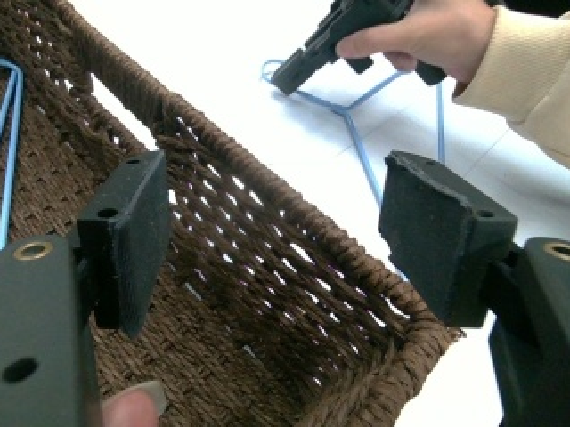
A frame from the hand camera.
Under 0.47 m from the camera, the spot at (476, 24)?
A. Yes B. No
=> A. Yes
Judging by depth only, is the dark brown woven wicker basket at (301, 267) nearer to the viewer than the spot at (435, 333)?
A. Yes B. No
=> B. No
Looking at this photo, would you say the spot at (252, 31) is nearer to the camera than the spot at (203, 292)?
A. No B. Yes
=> A. No
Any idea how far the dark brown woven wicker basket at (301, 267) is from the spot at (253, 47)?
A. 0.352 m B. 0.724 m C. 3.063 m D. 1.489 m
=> A. 0.352 m
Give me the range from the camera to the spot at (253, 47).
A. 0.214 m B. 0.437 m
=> B. 0.437 m
